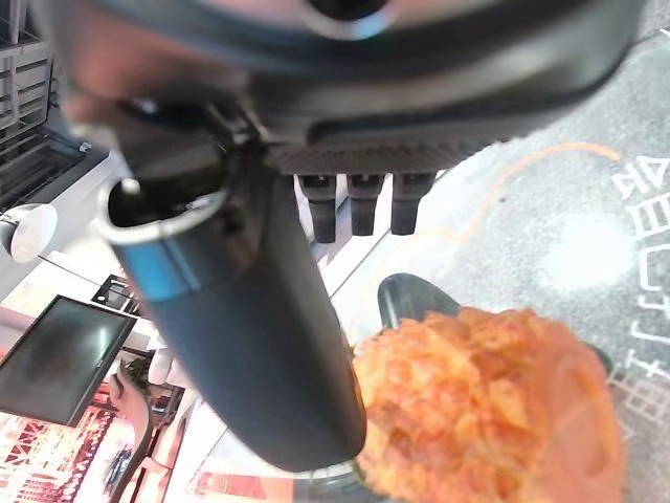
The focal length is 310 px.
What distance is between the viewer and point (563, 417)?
87 mm

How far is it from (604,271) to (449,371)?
6.6 cm

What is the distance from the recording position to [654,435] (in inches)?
3.24

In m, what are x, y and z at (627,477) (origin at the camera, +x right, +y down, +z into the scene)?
(0.078, 0.058, 0.083)

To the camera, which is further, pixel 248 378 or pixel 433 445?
pixel 433 445

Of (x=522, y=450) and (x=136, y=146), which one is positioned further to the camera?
(x=522, y=450)

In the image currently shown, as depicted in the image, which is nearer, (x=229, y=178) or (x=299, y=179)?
(x=229, y=178)

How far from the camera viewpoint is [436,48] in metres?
0.044

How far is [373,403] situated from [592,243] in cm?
10.1

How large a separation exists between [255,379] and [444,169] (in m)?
0.060

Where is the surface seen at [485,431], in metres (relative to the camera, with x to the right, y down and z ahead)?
(0.042, 0.048, 0.090)

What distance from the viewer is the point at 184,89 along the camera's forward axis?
47 millimetres

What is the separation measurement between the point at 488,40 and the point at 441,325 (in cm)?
9.3

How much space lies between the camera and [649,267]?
0.100 meters

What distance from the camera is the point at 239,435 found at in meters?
0.071

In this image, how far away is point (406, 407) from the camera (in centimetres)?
10.5

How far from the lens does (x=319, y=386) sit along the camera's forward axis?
7.0cm

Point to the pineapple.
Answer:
(493, 403)
